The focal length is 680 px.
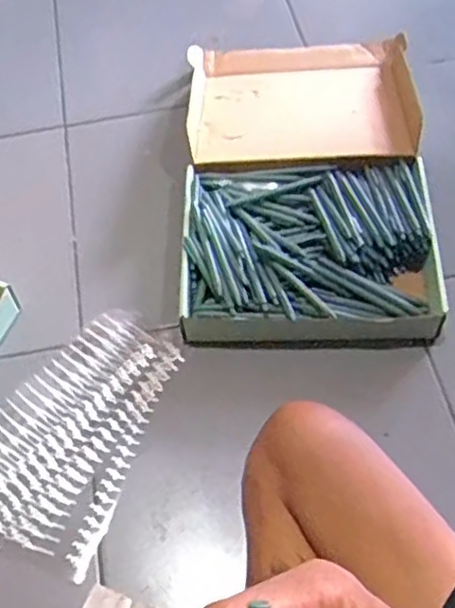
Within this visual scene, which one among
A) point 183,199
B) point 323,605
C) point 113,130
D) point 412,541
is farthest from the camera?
point 113,130

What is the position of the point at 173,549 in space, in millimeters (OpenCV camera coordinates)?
(-54, 247, 668)

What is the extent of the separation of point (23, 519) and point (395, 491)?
389 mm

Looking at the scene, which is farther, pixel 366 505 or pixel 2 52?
pixel 2 52

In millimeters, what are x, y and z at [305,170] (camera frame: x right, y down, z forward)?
(99, -170, 893)

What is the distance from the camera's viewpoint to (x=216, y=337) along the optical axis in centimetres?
79.2

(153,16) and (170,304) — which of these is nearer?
(170,304)

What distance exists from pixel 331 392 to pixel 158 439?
0.202m

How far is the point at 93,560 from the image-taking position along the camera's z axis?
67.9 cm

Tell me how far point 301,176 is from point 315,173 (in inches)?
0.71

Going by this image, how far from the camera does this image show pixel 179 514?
689mm

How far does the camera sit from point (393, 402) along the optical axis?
754mm

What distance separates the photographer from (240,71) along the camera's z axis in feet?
3.517

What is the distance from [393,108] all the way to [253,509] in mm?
566

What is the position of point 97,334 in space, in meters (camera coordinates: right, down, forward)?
(-0.159, 0.038, 0.829)

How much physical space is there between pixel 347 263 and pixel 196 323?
191 mm

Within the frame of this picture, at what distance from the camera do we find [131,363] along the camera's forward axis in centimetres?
80.3

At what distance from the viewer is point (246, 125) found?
96.0cm

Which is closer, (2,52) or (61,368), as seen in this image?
(61,368)

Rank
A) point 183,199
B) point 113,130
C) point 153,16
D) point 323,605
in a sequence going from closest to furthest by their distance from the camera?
1. point 323,605
2. point 183,199
3. point 113,130
4. point 153,16

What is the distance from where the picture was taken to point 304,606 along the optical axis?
20.3 centimetres

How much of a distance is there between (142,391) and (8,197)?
1.283 ft

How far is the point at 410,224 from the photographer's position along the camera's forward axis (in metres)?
0.822
